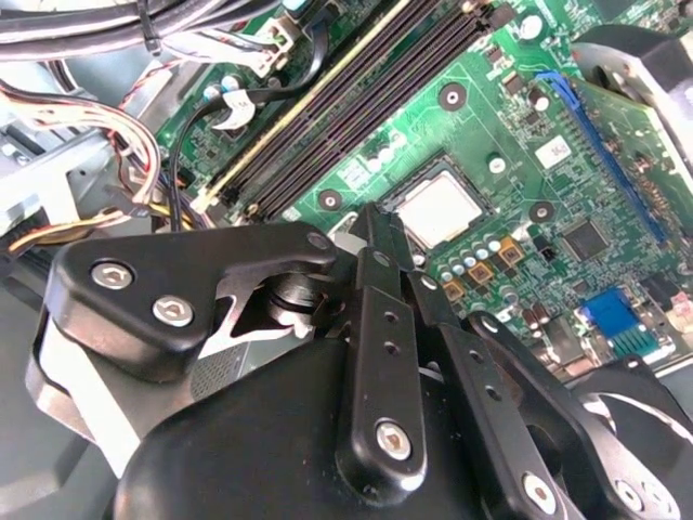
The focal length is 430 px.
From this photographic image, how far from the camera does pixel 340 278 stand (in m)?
0.113

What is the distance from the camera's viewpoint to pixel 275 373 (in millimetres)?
74

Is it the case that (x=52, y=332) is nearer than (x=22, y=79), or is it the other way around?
(x=52, y=332)

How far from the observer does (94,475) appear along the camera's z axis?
217mm

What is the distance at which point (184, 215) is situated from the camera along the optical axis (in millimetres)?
221

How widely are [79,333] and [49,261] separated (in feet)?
0.764

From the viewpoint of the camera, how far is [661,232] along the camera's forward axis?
204mm

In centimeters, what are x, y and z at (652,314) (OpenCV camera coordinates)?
(17.0, 3.2, 23.5)

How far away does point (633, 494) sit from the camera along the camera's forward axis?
0.081 m

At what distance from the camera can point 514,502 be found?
0.063m

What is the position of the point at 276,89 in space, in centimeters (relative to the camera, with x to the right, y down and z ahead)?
(-2.6, -6.4, 16.3)

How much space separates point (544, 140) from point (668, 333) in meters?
0.127

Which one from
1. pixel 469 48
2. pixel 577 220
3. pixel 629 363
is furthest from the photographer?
pixel 577 220

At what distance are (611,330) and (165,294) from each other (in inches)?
8.96

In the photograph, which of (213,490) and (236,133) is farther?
(236,133)

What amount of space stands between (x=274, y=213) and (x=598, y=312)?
0.603 ft

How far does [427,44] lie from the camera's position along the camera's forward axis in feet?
0.567

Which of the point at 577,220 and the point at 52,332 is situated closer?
the point at 52,332

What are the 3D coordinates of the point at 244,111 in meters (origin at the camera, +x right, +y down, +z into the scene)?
(-0.043, -0.062, 0.181)

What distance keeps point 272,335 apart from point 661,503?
8.9 cm

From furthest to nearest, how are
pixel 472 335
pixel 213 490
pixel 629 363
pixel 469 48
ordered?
pixel 629 363, pixel 469 48, pixel 472 335, pixel 213 490

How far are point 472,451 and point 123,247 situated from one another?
2.87 inches

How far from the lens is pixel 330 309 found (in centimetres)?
11.3
